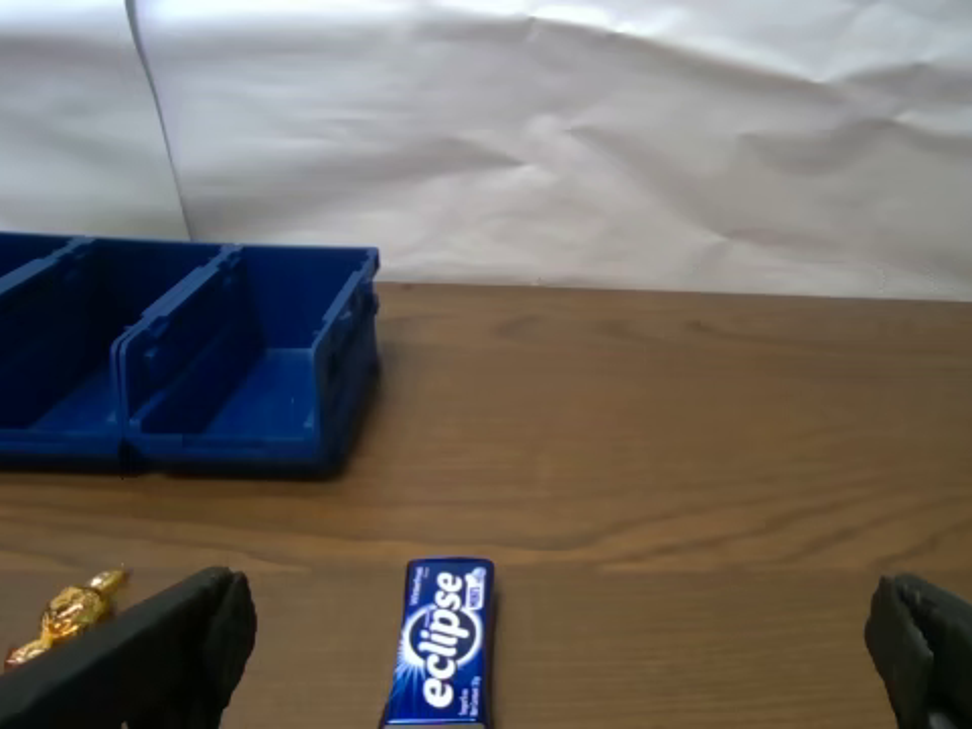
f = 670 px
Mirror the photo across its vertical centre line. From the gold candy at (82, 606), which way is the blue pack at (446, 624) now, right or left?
left
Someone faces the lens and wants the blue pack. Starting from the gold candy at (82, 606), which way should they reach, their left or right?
left
